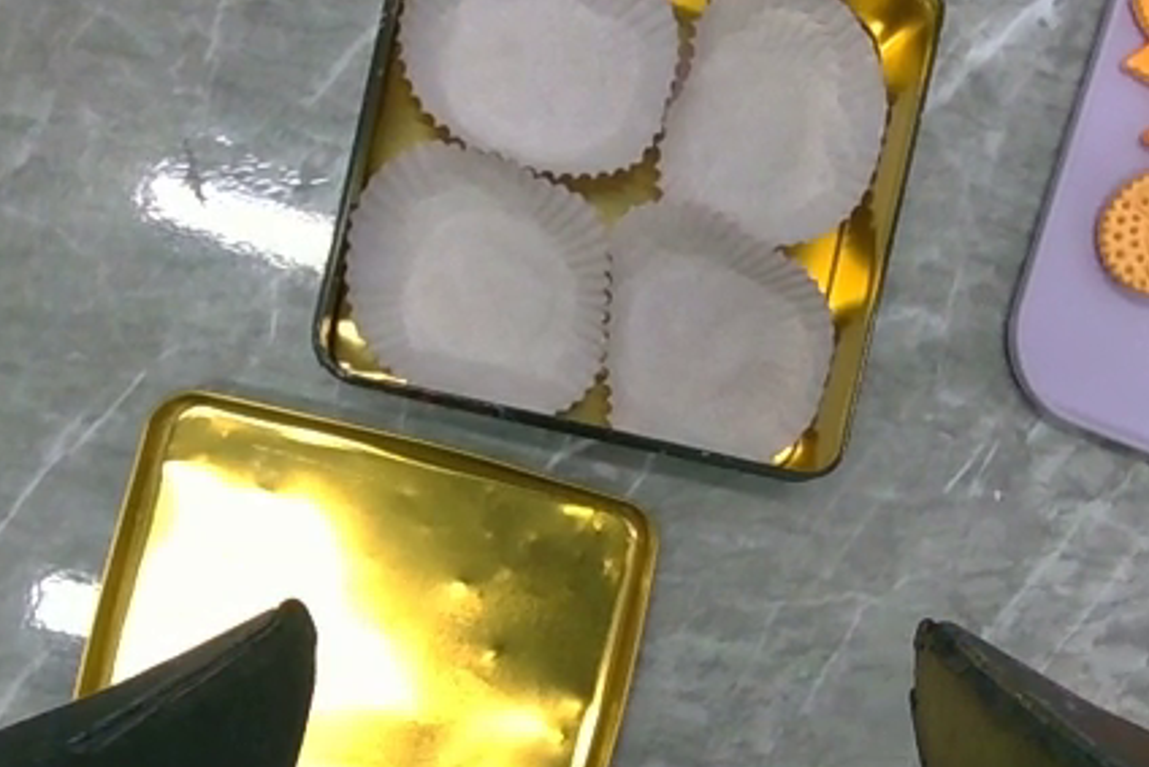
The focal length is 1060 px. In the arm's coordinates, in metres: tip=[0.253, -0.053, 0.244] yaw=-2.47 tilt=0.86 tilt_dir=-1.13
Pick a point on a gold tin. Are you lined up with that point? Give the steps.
Gold tin: at (472, 586)
Where the gripper would land if lowered vertically: (474, 527)
Offset right in the picture ≈ 0.000 m
Offset up in the picture ≈ -0.021 m
Picture right, in the arm's axes = (cos(yaw), sin(yaw)) = (cos(-2.47), sin(-2.47)) = (-0.783, -0.622)
Picture up, in the arm's axes = (-sin(yaw), cos(yaw)) = (0.622, -0.783)
Move = offset right × picture right + offset up × picture up = 0.000 × (-0.783, -0.622) + (-0.021) × (0.622, -0.783) = (-0.013, 0.016) m
Target = tip + move = (0.253, -0.053) + (-0.013, 0.016) = (0.240, -0.037) m
Distance to move = √((-0.013)² + 0.016²) = 0.021 m
Lined up (within 0.02 m)? 0.021 ≥ 0.02, so no
